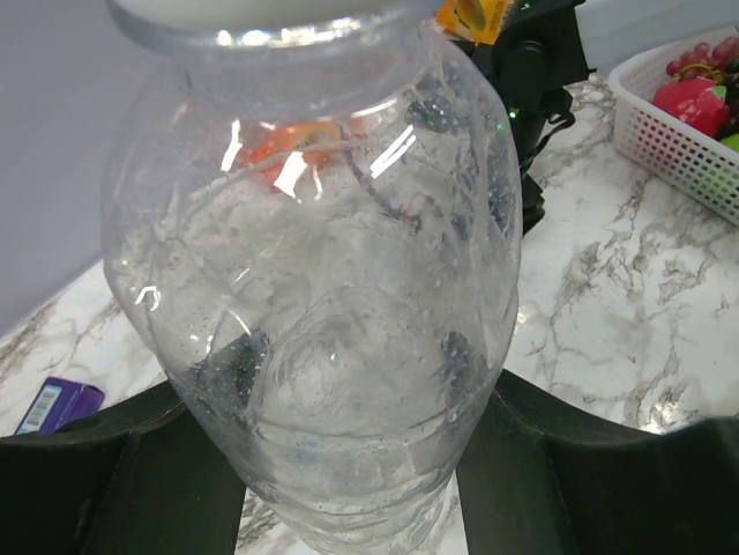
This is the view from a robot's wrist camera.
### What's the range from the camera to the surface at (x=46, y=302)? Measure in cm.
58.2 centimetres

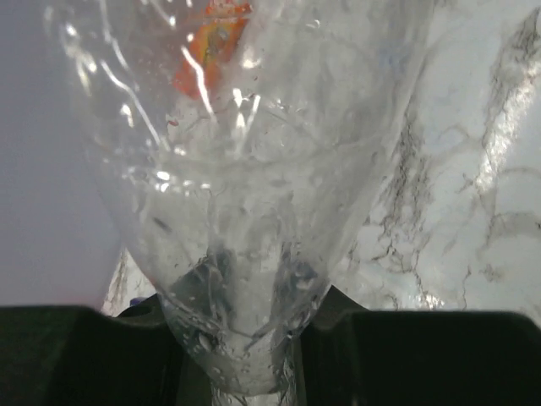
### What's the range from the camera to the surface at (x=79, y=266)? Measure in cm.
62.1 centimetres

